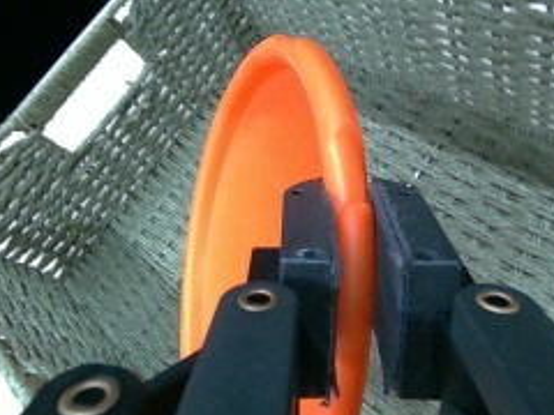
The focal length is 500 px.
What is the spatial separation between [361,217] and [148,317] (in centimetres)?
28.3

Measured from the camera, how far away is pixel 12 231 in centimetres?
33.8

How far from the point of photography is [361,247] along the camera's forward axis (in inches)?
3.48

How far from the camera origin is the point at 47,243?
1.185 ft

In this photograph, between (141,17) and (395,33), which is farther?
(141,17)

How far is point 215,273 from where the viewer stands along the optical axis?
226 mm

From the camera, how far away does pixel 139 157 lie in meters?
0.382

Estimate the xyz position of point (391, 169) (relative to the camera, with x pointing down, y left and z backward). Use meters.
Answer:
(-0.024, -0.072, -0.312)

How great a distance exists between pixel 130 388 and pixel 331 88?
7.6 centimetres

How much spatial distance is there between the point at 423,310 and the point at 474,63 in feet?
0.740

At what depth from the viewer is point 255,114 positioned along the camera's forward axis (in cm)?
20.7

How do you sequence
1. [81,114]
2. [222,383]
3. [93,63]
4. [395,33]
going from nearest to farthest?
[222,383] < [395,33] < [93,63] < [81,114]

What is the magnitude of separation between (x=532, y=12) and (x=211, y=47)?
0.785ft

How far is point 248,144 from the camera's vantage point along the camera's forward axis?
0.214 meters

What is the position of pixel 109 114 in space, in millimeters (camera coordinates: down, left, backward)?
(-65, 115, -347)

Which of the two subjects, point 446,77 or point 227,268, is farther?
point 446,77

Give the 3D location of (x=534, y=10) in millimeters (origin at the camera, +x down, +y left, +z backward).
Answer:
(-85, -111, -207)

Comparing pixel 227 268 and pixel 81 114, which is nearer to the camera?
pixel 227 268

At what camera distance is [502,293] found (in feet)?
0.229

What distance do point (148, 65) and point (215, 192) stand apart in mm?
162

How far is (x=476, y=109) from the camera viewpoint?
29.8 cm

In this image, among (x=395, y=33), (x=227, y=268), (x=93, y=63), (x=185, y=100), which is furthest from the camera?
(x=185, y=100)
